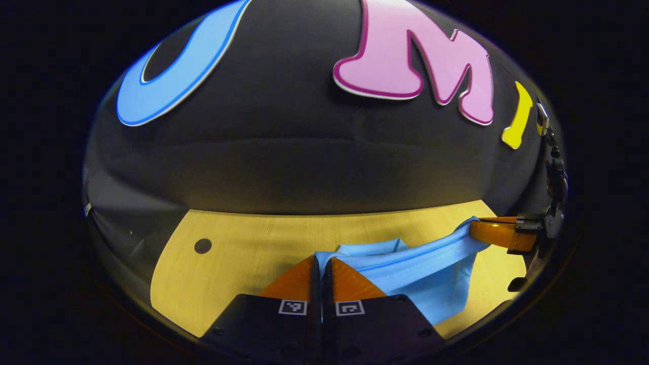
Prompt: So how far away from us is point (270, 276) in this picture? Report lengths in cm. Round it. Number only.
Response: 25

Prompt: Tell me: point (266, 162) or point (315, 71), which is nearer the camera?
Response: point (315, 71)

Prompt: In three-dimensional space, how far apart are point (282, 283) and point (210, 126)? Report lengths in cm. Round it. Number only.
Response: 22

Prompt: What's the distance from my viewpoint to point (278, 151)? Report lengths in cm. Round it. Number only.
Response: 21

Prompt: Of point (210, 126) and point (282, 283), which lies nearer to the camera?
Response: point (282, 283)

